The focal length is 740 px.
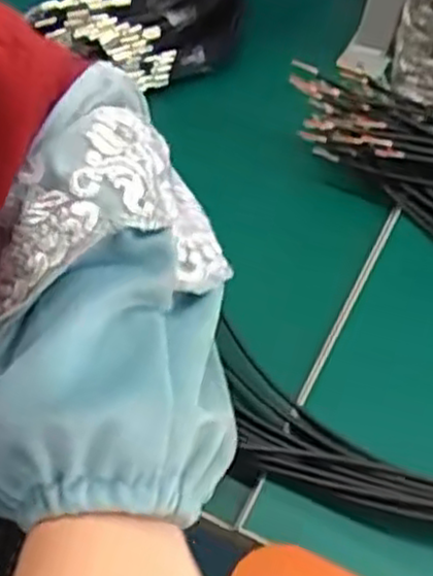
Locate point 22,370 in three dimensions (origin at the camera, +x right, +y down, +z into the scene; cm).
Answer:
(-7.2, 3.1, 26.9)

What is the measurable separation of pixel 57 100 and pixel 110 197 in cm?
5.5

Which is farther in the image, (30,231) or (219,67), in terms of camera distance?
(219,67)

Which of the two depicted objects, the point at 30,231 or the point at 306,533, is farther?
the point at 306,533

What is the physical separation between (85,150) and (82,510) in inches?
6.12

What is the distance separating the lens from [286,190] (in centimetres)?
59.9

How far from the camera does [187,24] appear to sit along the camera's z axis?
61.6 centimetres

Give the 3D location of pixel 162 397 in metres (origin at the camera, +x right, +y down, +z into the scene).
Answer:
(-0.020, 0.040, 0.271)

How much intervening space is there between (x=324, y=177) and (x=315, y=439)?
24.6 centimetres

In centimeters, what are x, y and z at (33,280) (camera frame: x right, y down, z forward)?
(-7.6, -0.3, 30.2)

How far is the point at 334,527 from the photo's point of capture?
14.99 inches

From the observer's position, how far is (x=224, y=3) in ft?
2.128

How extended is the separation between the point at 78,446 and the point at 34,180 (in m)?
0.124

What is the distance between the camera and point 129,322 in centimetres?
29.1

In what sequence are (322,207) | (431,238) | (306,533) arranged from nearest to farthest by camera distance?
(306,533) → (431,238) → (322,207)

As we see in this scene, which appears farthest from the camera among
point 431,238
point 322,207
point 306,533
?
point 322,207

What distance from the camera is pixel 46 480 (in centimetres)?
26.1

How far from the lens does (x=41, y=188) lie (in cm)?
32.1

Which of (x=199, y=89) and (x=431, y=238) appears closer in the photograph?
(x=431, y=238)

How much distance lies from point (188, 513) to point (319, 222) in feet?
1.154

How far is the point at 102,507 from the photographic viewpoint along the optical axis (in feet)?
0.851

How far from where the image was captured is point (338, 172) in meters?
0.572

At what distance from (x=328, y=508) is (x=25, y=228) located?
21.1 centimetres
